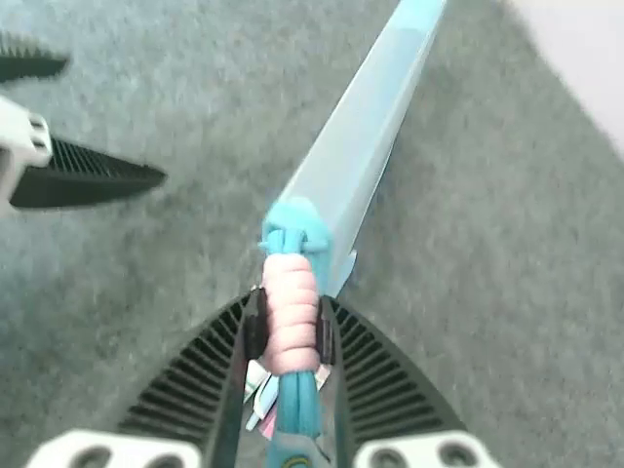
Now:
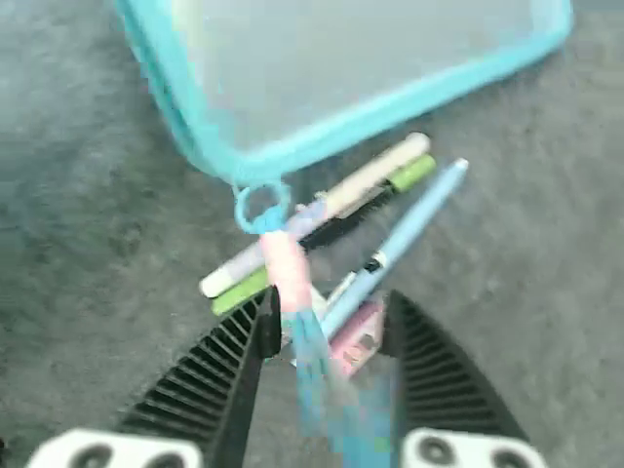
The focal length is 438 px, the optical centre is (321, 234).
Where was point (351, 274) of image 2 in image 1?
hidden
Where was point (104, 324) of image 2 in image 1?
[93, 415]
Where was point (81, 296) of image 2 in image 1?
[73, 395]
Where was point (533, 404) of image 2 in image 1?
hidden
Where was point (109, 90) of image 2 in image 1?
[93, 236]
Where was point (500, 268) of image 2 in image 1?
[397, 325]
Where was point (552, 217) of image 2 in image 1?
[426, 282]
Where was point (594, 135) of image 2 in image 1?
[442, 221]
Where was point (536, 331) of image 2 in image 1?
[435, 370]
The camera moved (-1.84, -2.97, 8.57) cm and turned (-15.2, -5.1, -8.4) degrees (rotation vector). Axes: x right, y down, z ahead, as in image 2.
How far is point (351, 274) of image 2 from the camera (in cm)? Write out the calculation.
Same point in image 1: hidden, so can't triangulate
Depth by eye ~ 24.0 cm
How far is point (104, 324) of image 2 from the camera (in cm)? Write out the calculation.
Same point in image 1: (93, 415)
Lens distortion: small
Corrected for the turn = (93, 415) rotated by (15.2, 5.1, 8.4) degrees = (139, 257)
Shift in y = 257 - 324 = -67 px
Pixels from centre = 257 - 234 = 23 px
Depth = (focal length * move down - pixels from centre * move ahead) / shift = (438 * (-2.97) - 23 * 8.57) / (-67) = (-1300.86 - 197.11) / (-67) = -1497.97 / (-67) = 22.4 cm
